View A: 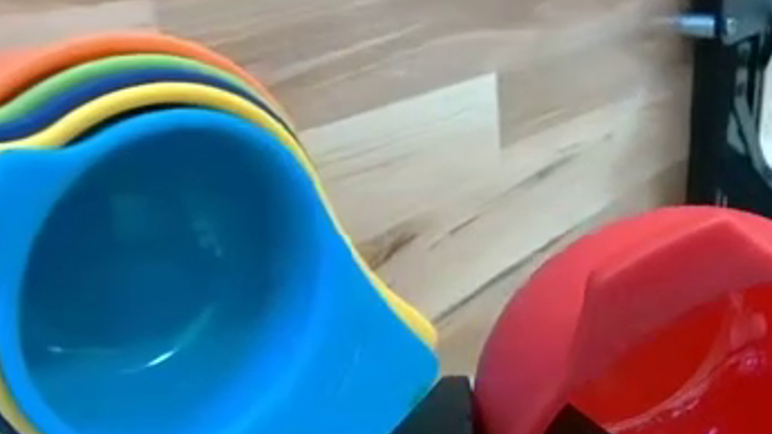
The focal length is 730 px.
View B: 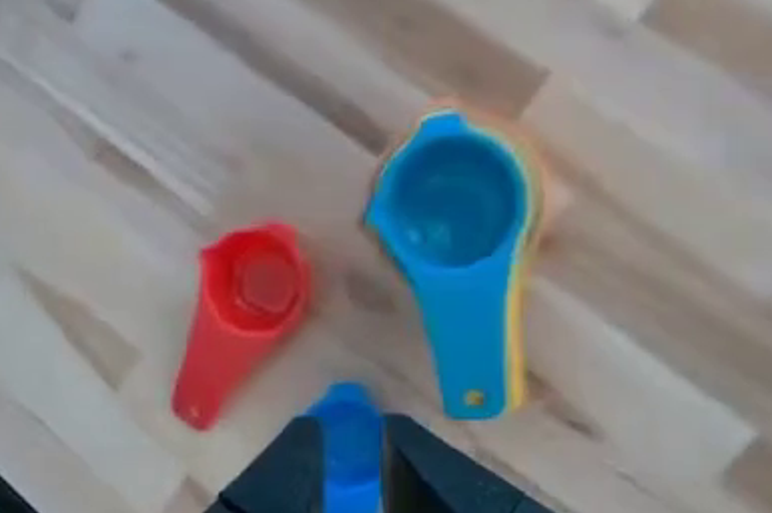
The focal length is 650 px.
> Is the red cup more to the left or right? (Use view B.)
left
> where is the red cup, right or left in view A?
right
